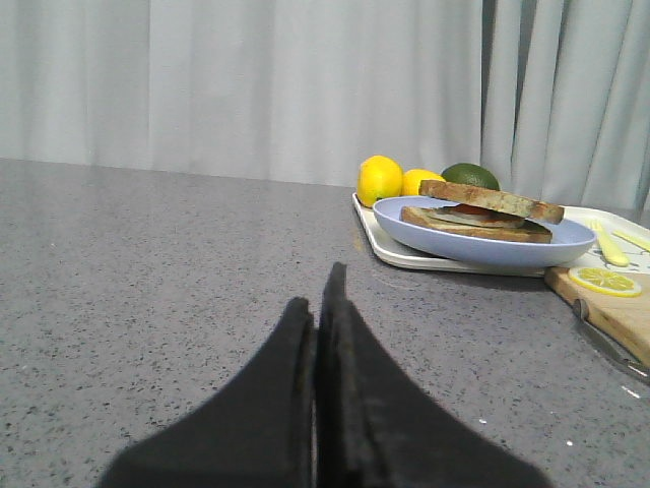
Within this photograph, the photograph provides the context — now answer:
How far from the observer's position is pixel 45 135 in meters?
0.755

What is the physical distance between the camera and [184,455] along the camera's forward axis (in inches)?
2.27

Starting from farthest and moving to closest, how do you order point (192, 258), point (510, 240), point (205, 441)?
point (510, 240)
point (192, 258)
point (205, 441)

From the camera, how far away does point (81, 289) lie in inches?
14.84

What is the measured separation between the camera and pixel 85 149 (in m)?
0.764

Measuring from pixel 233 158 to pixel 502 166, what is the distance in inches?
16.96

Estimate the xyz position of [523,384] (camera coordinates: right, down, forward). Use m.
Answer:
(0.121, 0.100, 0.307)

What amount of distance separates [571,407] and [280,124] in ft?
1.915

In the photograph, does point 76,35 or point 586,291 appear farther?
point 76,35

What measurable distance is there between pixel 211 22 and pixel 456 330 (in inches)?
22.26

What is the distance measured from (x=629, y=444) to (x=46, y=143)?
2.623 ft

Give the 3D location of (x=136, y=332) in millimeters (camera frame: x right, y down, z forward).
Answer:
(-122, 72, 324)

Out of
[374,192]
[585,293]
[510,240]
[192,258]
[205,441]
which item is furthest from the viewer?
[374,192]

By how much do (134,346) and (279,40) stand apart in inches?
21.56

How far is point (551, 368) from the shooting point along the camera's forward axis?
1.077 ft

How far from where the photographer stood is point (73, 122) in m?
0.750

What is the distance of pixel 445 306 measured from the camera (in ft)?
1.329

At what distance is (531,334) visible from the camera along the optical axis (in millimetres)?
371

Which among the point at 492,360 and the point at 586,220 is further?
the point at 586,220

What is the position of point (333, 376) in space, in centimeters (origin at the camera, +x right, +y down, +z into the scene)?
(0.1, 2.9, 9.3)

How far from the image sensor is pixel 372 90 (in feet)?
2.505

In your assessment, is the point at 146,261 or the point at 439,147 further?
the point at 439,147

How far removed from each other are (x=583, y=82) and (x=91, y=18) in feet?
2.407
